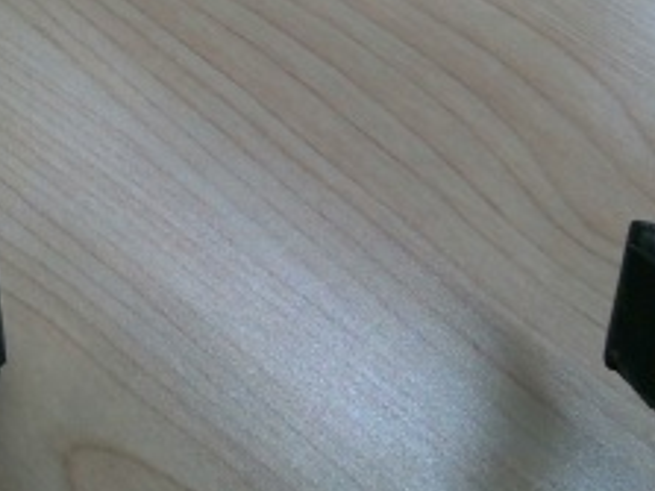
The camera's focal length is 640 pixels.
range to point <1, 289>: 110 mm
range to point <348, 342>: 115 mm
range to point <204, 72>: 136 mm
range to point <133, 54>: 135 mm
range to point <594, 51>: 151 mm
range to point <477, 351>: 118 mm
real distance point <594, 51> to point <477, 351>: 79 mm
